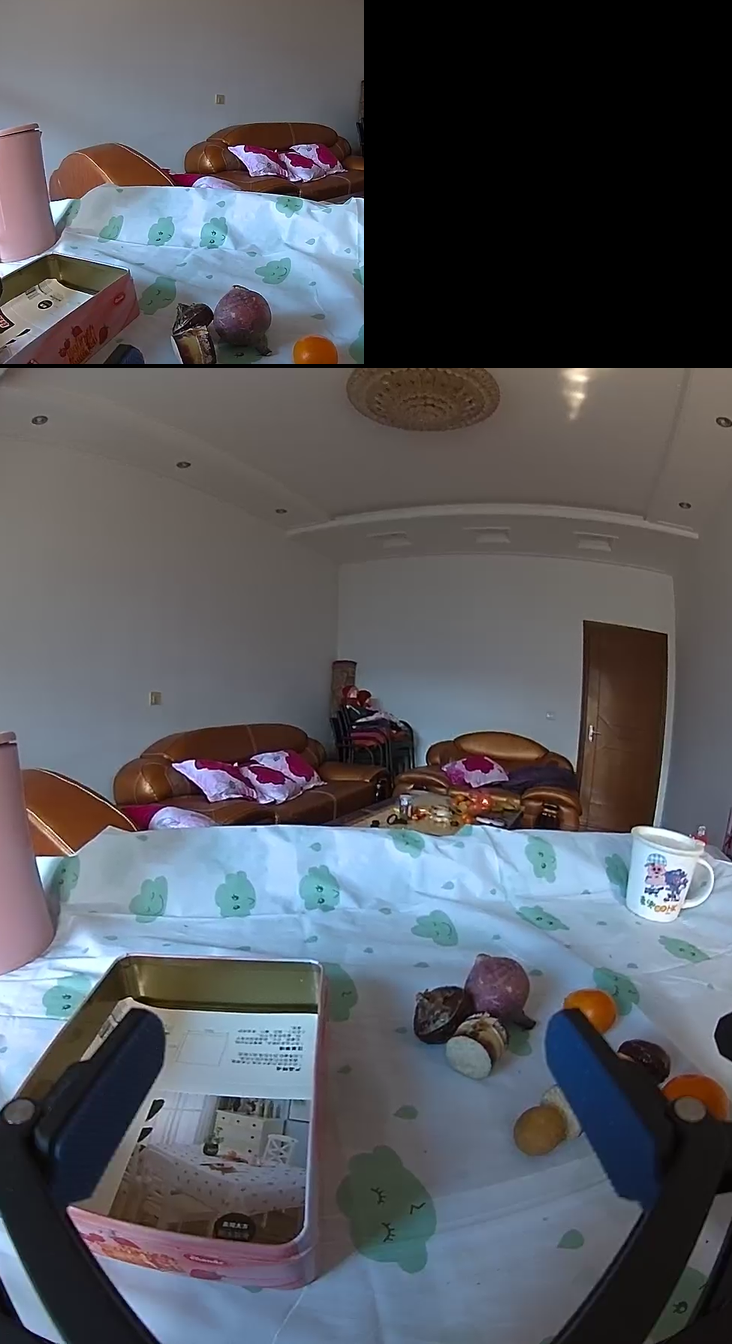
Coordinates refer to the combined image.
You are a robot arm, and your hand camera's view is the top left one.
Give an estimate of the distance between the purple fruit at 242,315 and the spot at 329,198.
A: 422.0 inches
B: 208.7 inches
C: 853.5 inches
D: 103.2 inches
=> D
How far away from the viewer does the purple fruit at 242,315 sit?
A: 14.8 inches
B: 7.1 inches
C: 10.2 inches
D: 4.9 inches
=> C
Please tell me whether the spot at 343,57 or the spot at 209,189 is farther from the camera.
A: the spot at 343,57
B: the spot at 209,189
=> A
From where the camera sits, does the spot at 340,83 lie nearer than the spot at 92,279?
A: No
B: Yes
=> A
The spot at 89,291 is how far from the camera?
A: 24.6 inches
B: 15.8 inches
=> B
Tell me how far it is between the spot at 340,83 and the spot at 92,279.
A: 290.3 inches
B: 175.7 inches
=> B
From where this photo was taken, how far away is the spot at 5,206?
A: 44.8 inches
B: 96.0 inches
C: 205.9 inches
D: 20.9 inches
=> D
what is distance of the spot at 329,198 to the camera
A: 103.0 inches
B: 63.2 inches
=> A
